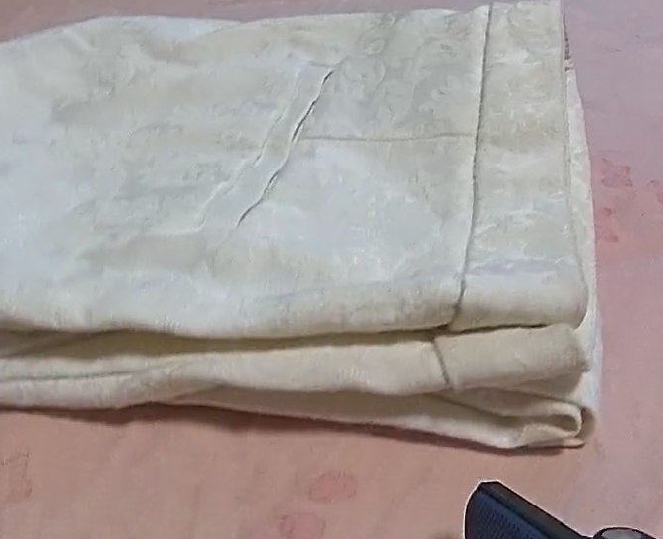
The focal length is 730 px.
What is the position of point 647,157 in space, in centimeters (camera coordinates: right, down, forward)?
(14.1, -5.1, 30.5)

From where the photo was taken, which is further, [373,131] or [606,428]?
[373,131]

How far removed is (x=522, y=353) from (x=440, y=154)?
9.3 centimetres

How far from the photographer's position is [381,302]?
0.18 m

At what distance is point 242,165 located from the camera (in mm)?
251

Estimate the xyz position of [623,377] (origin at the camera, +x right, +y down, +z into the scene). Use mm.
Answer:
(84, 29, 199)

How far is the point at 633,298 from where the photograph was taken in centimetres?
22.7

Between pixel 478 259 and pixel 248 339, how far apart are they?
0.06 m

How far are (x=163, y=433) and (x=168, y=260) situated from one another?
0.05 m

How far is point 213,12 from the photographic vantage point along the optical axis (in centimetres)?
49.9

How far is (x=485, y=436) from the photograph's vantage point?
18.2 cm

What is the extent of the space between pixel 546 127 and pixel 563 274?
0.263ft

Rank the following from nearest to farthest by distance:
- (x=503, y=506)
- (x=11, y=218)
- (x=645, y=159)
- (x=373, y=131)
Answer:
(x=503, y=506) < (x=11, y=218) < (x=373, y=131) < (x=645, y=159)

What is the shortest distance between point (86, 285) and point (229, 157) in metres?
0.08

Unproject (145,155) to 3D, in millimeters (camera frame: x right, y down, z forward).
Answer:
(-68, -43, 263)

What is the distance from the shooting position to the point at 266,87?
0.29 metres

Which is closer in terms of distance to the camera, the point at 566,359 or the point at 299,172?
the point at 566,359

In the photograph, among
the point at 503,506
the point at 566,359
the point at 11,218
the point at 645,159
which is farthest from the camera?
the point at 645,159

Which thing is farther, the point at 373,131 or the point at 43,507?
the point at 373,131

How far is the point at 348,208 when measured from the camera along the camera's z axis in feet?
0.74

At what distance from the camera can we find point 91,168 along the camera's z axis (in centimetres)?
25.8

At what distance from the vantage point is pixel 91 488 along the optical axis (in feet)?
0.59

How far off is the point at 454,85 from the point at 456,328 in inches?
4.75
